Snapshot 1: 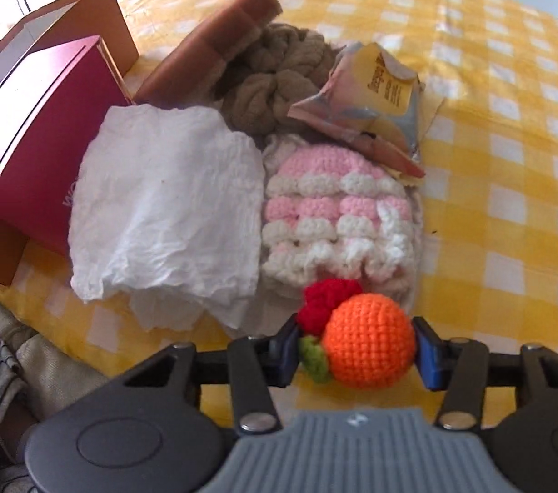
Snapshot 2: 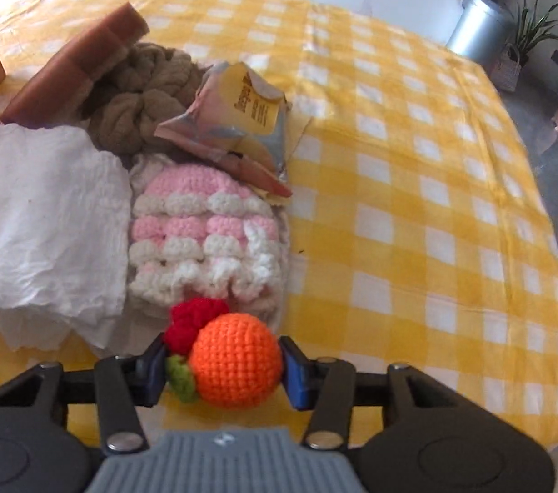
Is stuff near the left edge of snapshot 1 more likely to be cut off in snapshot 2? Yes
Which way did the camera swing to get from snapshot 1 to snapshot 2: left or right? Right
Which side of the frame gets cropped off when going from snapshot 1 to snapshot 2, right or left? Left
